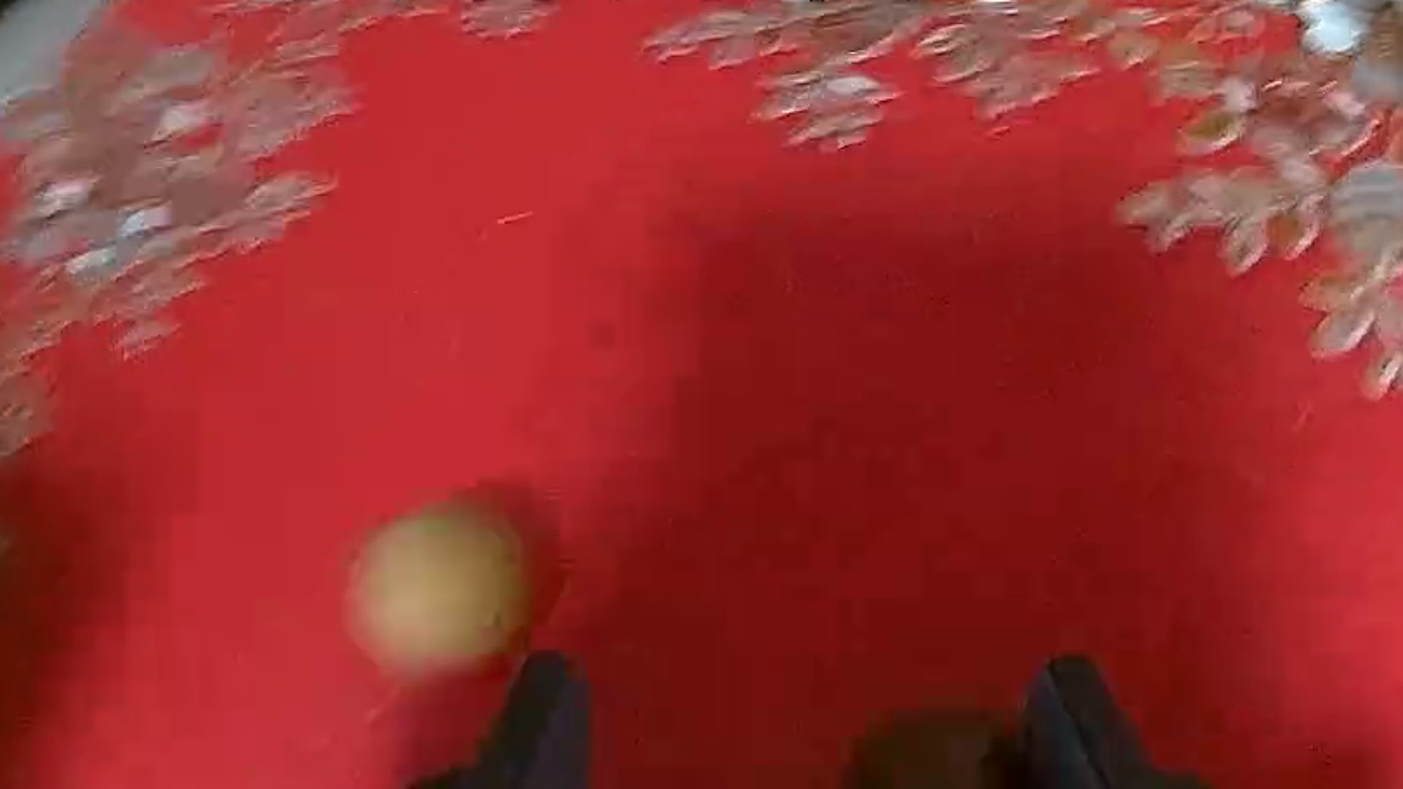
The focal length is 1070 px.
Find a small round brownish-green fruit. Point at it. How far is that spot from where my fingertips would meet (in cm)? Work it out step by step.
Where the fingertips would meet: at (799, 709), depth ≈ 12.9 cm
Small round brownish-green fruit: at (439, 588), depth ≈ 13.0 cm
Ahead = object depth - fingertip depth = 13.0 - 12.9 = 0.1 cm
Right of the fingertips ≈ -4.6 cm
Down from the fingertips ≈ -1.4 cm
Straight-line distance = √(ahead² + right² + down²) = √(0.1² + (-4.6)² + (-1.4)²) = 4.8 cm
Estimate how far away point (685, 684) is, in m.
0.139
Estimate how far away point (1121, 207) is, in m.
0.167
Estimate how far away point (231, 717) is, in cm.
14.9
